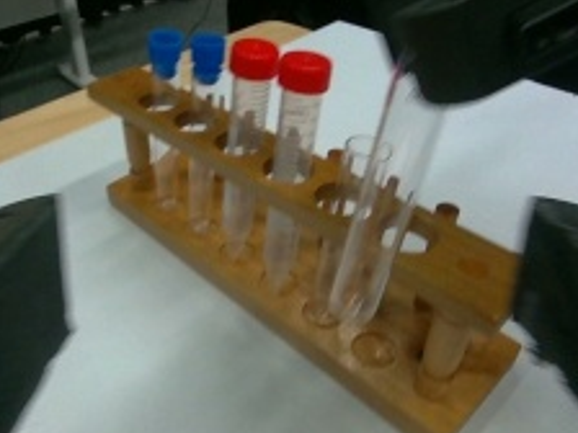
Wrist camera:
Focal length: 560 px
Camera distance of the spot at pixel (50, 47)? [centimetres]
The camera is 206.5 centimetres from the spot at pixel (50, 47).
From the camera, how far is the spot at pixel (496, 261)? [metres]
I'd say 0.203 metres.
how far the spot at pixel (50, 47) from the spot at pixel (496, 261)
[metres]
It comes to 2.211 metres.
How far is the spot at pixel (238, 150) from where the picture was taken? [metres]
About 0.253 metres.
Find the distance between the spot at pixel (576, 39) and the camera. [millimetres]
Roughly 114 millimetres.
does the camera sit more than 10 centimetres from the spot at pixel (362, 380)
Yes.
